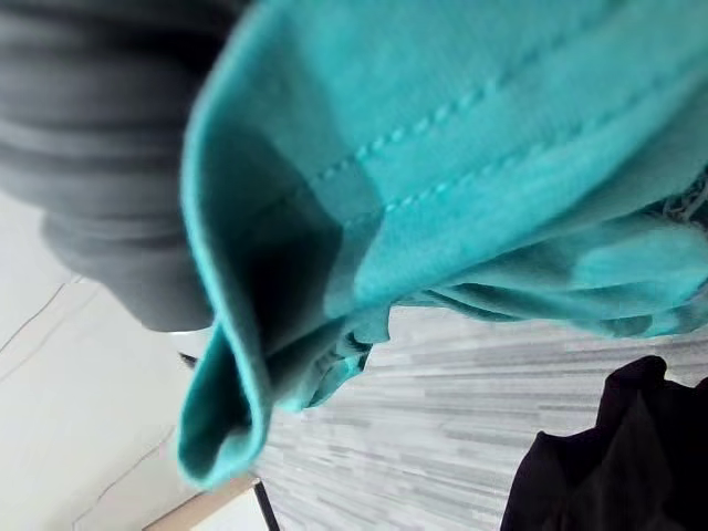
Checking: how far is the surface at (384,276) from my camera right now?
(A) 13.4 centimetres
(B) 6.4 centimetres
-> (B) 6.4 centimetres
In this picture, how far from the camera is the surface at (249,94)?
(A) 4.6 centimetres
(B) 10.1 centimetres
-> (A) 4.6 centimetres
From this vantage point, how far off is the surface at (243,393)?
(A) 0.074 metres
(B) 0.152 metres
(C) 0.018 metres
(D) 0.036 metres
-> (A) 0.074 metres
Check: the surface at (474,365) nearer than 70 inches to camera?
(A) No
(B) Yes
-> (B) Yes
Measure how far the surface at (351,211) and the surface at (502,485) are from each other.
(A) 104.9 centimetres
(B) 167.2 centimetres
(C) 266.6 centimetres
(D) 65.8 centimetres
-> (A) 104.9 centimetres
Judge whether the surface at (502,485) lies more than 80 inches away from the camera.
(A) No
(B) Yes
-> (A) No
